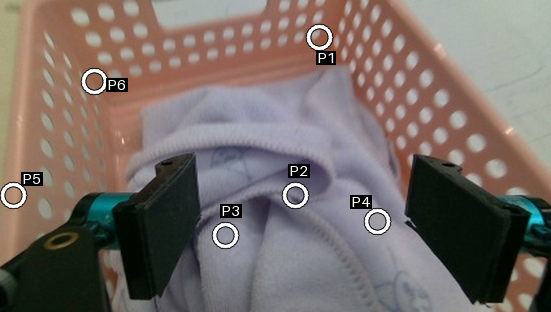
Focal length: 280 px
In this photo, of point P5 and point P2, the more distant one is point P2.
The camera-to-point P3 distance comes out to 6.1 inches.
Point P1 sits 10.0 inches from the camera.
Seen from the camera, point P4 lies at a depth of 6.5 inches.
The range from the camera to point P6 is 8.7 inches.
